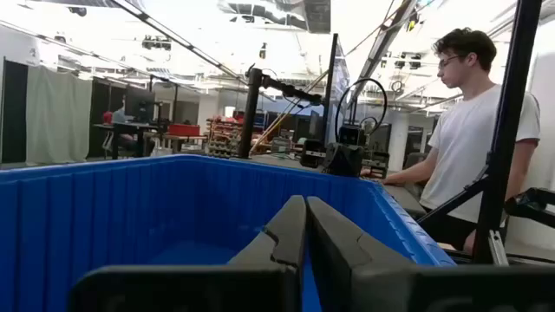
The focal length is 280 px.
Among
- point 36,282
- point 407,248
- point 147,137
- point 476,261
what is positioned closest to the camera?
point 407,248

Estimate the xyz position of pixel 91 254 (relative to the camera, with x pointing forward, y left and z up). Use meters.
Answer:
(0.401, 0.272, -0.138)

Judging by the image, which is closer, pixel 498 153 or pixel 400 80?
pixel 498 153

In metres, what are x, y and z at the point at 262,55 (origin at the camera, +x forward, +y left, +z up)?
(5.239, 0.330, 1.932)

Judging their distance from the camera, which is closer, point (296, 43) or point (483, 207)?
point (483, 207)

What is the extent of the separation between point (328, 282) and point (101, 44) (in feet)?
20.14

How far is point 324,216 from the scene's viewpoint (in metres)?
0.09

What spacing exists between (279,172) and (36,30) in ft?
18.00

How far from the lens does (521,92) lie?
0.61m

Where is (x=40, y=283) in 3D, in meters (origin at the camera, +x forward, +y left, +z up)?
(0.329, 0.284, -0.148)

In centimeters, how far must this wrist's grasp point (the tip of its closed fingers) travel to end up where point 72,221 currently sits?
38.8

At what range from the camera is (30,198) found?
0.31 meters

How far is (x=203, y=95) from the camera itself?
551.0 cm

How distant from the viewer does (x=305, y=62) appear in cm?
525.4

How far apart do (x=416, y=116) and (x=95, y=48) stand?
5784 millimetres

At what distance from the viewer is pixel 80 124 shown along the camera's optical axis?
15.511 ft

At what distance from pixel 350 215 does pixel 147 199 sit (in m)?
0.39

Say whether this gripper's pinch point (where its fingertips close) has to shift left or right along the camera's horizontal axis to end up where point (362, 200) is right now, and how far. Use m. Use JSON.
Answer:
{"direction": "right", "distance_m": 0.141}

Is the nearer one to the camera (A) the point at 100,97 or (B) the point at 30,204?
(B) the point at 30,204

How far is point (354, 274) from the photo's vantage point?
57 millimetres

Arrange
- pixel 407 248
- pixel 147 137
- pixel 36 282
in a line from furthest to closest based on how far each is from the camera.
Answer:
pixel 147 137, pixel 36 282, pixel 407 248

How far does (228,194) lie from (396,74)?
203.36 inches

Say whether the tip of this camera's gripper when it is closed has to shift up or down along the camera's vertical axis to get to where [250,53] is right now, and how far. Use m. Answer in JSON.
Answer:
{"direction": "up", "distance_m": 2.009}

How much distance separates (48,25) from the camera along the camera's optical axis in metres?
4.29

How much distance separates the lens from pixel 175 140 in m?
4.57

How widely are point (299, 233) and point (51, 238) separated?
1.302 feet

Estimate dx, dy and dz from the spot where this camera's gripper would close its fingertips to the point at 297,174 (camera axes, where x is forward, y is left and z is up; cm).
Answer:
(47.6, -2.7, -1.4)
